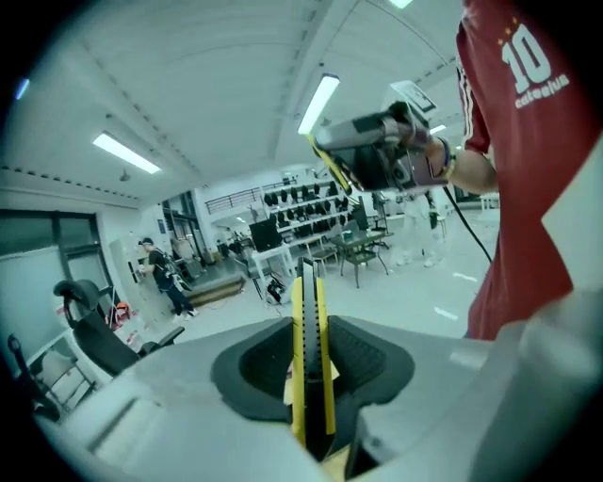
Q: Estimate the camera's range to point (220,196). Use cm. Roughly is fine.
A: 395 cm
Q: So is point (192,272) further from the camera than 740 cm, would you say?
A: nope
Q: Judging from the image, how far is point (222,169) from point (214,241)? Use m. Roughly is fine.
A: 2.35 m
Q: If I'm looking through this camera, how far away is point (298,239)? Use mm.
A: 3128 mm
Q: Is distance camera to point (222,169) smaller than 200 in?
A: yep
